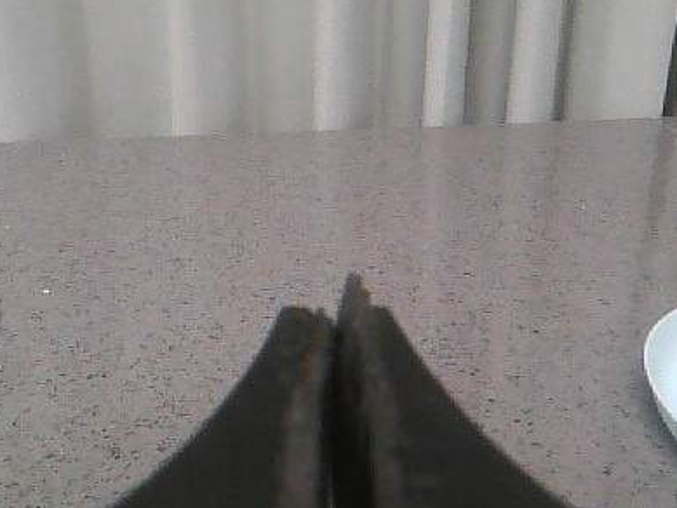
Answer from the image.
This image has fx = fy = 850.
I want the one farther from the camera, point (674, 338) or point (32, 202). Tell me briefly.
Point (32, 202).
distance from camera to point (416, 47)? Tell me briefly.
776 millimetres, roughly.
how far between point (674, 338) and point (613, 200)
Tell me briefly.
Close to 209 millimetres.
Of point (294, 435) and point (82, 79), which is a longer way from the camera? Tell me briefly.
Farther: point (82, 79)
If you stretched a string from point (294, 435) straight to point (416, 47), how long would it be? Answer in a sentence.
The distance is about 726 millimetres.
